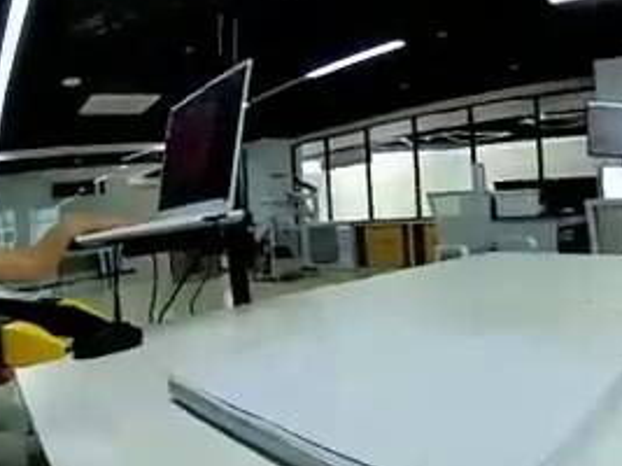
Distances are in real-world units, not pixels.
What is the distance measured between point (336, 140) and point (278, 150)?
2.341 feet

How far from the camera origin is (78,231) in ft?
1.98

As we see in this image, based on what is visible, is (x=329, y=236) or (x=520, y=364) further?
(x=329, y=236)

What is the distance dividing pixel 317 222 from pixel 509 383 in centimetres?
559.0

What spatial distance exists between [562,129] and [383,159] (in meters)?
2.10

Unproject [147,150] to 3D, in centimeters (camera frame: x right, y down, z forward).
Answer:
(-215.5, -110.1, 613.7)

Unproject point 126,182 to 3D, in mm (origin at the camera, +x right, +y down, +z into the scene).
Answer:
(-2387, -679, 6012)

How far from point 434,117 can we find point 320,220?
180.2 centimetres

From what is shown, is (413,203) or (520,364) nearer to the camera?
(520,364)

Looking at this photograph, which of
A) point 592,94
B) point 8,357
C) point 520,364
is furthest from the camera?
point 592,94

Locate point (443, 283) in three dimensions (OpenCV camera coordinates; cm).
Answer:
(23.9, 8.9, 85.8)

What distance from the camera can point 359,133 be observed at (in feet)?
18.72

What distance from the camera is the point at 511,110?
16.931ft

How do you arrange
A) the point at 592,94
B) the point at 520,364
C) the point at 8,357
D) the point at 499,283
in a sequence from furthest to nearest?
the point at 592,94, the point at 499,283, the point at 520,364, the point at 8,357

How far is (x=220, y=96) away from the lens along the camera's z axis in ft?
2.65

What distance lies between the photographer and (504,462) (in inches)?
7.28

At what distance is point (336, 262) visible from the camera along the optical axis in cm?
586.9

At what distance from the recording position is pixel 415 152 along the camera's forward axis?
553.8cm

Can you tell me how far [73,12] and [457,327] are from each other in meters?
0.92

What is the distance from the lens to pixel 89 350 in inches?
21.69

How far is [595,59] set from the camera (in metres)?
4.57

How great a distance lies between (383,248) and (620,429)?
5.58 metres

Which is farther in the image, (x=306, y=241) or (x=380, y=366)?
(x=306, y=241)
